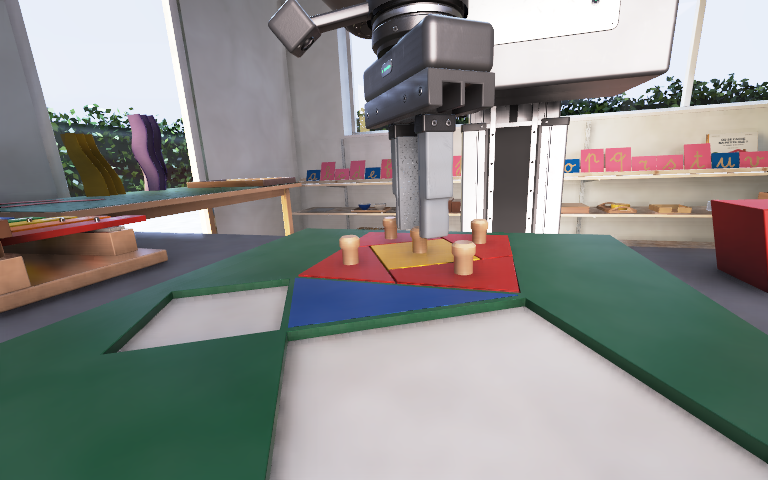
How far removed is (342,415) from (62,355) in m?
0.12

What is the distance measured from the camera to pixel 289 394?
112 millimetres

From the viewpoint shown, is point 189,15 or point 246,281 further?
point 189,15

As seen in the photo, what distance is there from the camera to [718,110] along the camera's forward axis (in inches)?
87.89

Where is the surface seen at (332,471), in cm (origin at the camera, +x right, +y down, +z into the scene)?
(-1.3, 6.0, 8.3)

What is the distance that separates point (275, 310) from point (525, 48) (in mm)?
512

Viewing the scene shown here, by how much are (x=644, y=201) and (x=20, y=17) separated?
12.415ft

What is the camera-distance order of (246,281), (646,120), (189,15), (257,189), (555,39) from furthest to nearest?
(646,120) > (189,15) > (257,189) > (555,39) > (246,281)

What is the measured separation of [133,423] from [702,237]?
11.166ft

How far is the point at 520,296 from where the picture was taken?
0.560ft

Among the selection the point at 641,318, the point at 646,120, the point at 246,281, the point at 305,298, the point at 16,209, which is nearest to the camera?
the point at 641,318

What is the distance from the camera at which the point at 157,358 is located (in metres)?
0.13

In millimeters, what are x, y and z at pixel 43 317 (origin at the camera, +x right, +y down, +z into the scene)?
(-224, 51, 212)

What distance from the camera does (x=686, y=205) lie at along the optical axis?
7.923 feet

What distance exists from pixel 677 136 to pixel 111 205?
3.32m

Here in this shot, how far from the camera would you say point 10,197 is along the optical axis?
1343mm

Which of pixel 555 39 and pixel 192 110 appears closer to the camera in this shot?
pixel 555 39

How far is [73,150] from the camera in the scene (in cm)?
136.9

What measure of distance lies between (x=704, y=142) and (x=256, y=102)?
3423 mm

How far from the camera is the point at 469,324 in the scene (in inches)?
6.06

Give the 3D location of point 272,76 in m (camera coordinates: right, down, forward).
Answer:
(-1.008, -1.478, 2.913)

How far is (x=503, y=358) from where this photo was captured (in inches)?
4.98

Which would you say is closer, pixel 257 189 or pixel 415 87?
pixel 415 87
